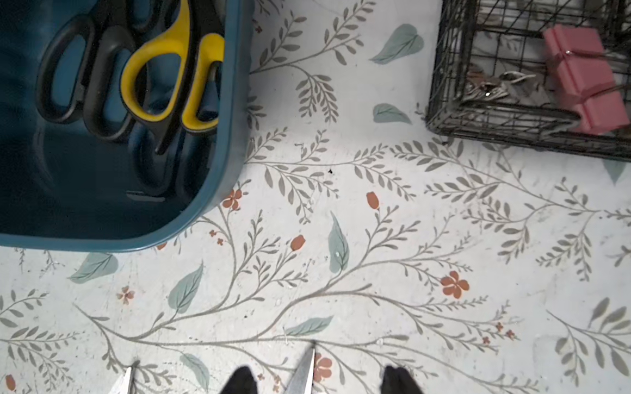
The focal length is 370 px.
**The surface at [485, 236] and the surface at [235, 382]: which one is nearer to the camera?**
The surface at [235, 382].

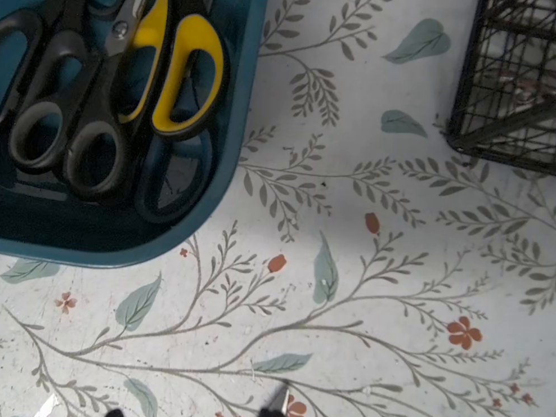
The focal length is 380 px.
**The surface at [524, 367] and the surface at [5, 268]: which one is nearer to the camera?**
The surface at [5, 268].

